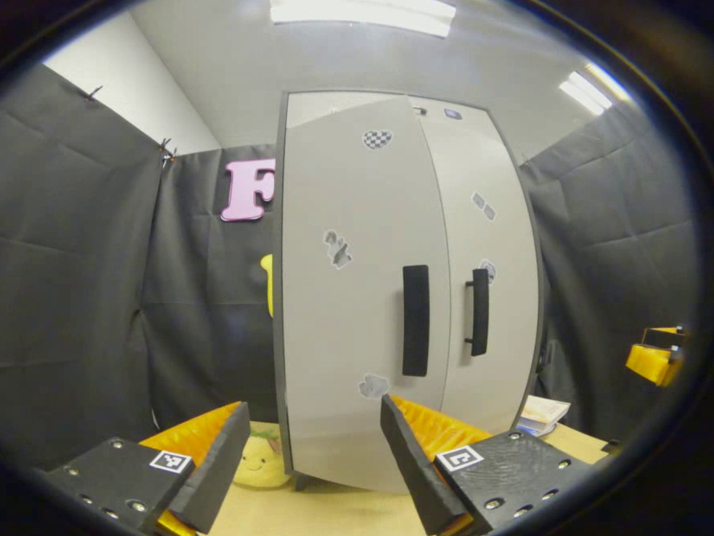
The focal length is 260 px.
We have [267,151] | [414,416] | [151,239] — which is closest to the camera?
[414,416]

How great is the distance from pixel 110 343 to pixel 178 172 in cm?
98.0

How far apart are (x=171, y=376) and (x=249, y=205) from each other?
0.898 m

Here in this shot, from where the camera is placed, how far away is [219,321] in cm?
86.8

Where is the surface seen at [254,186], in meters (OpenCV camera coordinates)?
(-0.449, -0.421, 1.035)

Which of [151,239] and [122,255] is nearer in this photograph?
[122,255]

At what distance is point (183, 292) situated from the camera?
2.794ft

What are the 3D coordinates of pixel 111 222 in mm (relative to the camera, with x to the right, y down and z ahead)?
(-924, -213, 631)

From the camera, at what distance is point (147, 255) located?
0.837 meters

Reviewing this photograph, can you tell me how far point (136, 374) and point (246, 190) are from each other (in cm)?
100.7

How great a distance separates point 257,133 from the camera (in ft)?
6.628

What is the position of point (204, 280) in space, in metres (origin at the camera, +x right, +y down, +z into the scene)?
(-0.604, 0.056, 0.892)

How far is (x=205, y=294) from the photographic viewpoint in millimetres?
878

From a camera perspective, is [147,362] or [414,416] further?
[147,362]

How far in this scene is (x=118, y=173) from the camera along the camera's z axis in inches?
25.59

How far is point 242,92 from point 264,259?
5.577 feet

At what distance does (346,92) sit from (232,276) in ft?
2.756

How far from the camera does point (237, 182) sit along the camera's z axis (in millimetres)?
1025

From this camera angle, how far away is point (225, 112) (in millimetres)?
1621

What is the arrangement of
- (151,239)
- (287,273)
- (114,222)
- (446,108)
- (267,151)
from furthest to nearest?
(267,151)
(151,239)
(114,222)
(446,108)
(287,273)

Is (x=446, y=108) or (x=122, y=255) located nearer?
(x=446, y=108)

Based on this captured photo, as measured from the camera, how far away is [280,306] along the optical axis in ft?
1.355

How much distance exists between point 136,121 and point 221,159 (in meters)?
0.642
